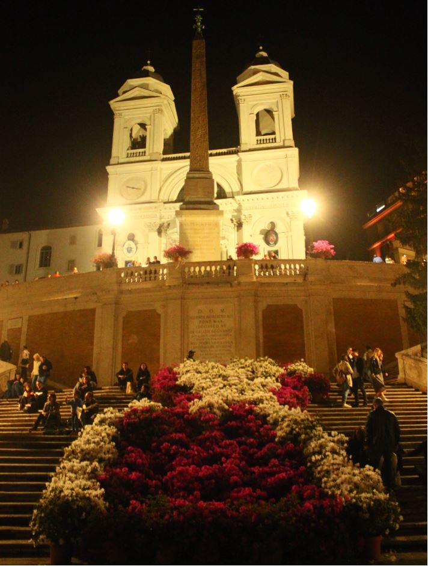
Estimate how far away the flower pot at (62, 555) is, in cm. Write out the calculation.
Edges: (49, 554), (72, 554)
Actual size ≈ 30.2 cm
Apparent size = 72 - 49 = 23 px
Focal length ≈ 510 px
Depth = focal length * actual size / apparent size = 510 * 30.2 / 23 = 669.7 cm
